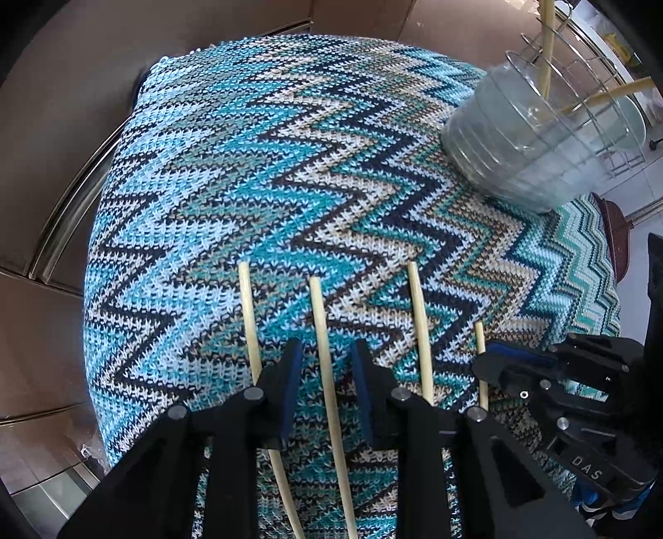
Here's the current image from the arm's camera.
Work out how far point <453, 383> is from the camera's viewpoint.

12.7cm.

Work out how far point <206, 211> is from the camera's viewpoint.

12.8cm.

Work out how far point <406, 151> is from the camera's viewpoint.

15.5cm.

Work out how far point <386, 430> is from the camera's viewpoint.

6.6cm.

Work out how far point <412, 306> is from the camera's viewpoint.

13.3cm.

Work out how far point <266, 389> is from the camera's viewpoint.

8.5cm.

